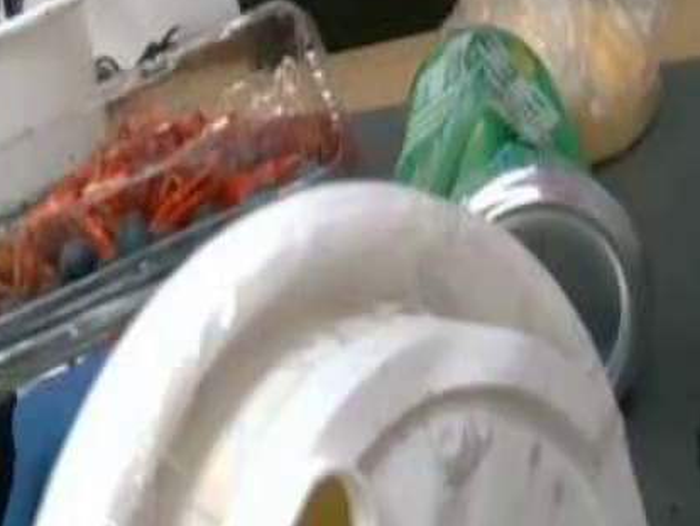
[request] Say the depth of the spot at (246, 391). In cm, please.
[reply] 8.8
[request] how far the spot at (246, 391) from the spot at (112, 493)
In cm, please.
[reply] 1.6
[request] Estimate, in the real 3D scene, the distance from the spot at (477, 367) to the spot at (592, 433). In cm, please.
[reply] 2.1
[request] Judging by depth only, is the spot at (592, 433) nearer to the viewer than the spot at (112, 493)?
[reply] no
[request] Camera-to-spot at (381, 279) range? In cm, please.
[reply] 9.7
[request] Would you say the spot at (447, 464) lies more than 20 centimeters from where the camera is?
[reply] no
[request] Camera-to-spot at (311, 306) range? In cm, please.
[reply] 9.2
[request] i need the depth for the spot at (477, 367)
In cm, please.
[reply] 9.2
